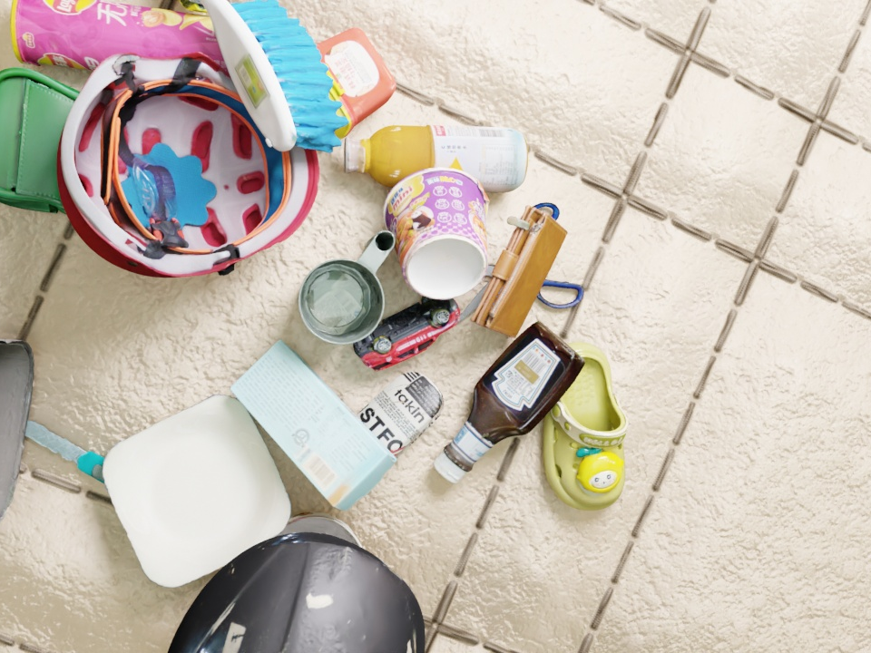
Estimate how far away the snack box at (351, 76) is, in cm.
84.9
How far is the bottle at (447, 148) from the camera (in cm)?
87.1
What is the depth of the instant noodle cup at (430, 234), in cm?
83.9
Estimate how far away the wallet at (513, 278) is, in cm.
86.1
